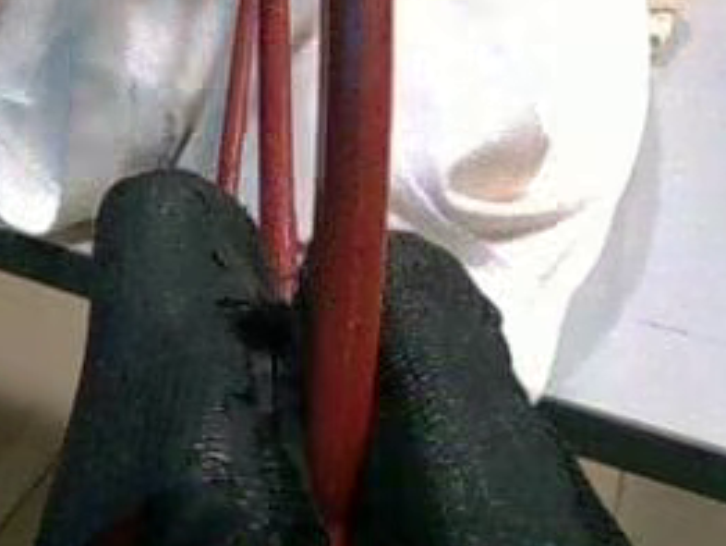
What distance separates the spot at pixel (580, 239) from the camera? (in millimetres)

312 mm

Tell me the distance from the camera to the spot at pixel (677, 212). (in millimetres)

350 mm

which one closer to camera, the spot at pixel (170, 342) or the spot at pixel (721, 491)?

The spot at pixel (170, 342)

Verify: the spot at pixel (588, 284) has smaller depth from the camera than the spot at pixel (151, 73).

No

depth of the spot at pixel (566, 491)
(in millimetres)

67 mm

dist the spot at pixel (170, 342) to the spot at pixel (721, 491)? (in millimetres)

229 mm

